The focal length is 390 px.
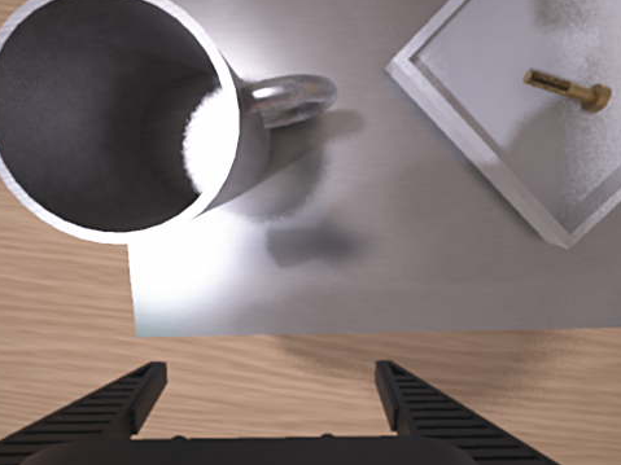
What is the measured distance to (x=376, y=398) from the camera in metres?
0.264

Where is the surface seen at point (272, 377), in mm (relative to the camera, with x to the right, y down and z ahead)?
(-25, 96, 261)

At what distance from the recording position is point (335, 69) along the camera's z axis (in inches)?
8.91

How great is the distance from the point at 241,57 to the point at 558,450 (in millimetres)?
334

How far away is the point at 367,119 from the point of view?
0.232m

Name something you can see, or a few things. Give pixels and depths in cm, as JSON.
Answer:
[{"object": "mug", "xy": [126, 112], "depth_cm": 20.5}, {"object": "tray", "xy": [584, 33], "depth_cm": 22.1}, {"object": "bolt", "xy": [571, 91], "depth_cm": 21.6}]

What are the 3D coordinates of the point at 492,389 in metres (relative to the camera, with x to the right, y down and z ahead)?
(0.122, 0.106, 0.264)

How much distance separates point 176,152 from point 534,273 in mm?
236

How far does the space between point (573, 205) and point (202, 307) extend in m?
0.241

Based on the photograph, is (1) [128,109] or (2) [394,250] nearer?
(1) [128,109]

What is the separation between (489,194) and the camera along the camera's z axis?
241 mm

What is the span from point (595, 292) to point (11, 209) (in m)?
0.371

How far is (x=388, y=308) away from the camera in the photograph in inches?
9.96

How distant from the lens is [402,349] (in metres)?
0.258

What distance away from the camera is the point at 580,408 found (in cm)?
26.8

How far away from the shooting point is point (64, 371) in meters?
0.258
